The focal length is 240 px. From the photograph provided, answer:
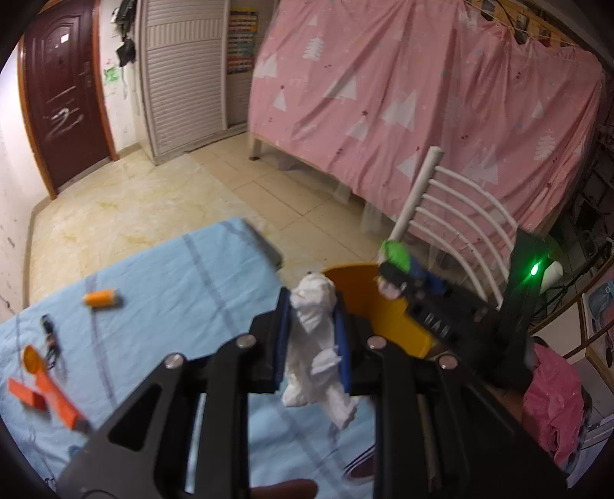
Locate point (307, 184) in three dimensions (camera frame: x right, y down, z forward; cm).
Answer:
(-1.8, -42.0, 169.0)

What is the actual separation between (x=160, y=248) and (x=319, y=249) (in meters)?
1.079

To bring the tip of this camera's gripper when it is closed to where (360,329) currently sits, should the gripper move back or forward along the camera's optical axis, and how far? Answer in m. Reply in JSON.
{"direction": "back", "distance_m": 0.046}

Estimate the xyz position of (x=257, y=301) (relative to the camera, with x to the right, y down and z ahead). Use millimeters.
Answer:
(-58, 64, 247)

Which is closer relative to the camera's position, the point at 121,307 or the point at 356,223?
the point at 121,307

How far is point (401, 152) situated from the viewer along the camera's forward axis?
1.075 m

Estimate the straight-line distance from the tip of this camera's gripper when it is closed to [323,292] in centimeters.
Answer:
3.0

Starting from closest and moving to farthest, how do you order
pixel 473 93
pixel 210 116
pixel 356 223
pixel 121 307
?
pixel 121 307 < pixel 473 93 < pixel 356 223 < pixel 210 116

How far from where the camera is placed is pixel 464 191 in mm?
960

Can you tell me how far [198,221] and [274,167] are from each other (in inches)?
30.61

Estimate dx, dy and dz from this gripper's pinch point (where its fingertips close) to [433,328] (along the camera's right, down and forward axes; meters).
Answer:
(0.088, 0.027, 0.014)

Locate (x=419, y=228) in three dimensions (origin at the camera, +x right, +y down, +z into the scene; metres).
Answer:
(0.248, -0.033, 0.498)

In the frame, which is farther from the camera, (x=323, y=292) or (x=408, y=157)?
(x=408, y=157)

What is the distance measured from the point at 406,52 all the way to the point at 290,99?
30.74 inches

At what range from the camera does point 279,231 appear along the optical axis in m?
1.361

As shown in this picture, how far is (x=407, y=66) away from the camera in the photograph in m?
0.865

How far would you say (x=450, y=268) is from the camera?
4.029ft

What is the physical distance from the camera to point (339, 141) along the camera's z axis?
1.261 m

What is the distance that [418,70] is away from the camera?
83.9cm

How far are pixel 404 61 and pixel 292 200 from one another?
3.655ft

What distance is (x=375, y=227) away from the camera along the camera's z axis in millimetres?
1357

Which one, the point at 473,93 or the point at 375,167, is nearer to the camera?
the point at 473,93

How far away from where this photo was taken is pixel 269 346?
0.246 feet

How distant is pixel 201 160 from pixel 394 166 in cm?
154.4

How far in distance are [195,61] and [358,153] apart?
1543 mm

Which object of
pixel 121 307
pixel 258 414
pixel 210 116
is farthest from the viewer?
pixel 210 116

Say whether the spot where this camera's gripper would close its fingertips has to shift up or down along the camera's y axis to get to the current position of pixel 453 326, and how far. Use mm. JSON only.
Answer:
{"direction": "down", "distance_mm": 23}
